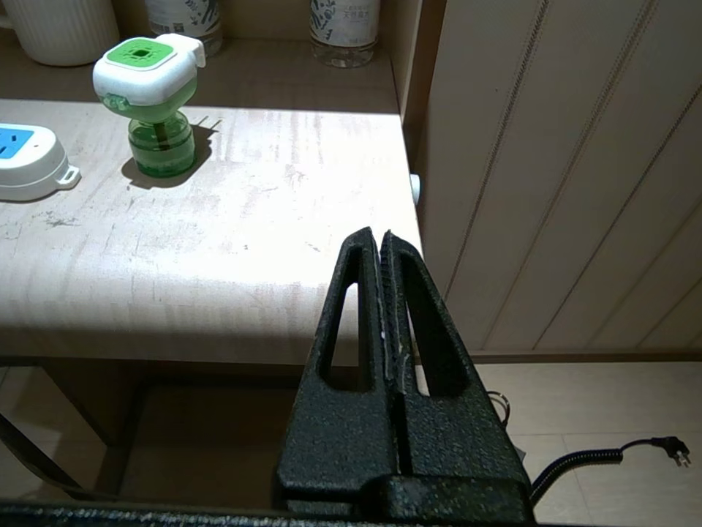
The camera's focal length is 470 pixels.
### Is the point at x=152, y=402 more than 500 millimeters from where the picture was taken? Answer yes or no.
yes

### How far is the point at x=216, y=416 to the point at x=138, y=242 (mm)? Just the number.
774

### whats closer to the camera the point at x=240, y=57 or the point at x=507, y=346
point at x=240, y=57

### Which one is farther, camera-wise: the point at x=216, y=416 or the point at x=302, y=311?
point at x=216, y=416

